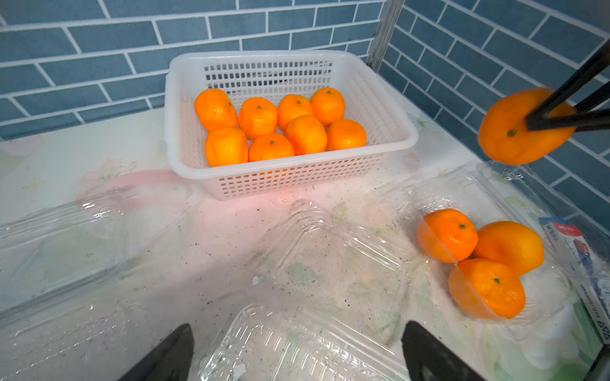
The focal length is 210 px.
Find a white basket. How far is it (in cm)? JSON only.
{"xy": [267, 74], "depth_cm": 42.3}
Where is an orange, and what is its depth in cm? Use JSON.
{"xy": [515, 146], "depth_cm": 23.2}
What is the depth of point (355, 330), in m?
0.271
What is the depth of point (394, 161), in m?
0.437
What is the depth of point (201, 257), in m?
0.295
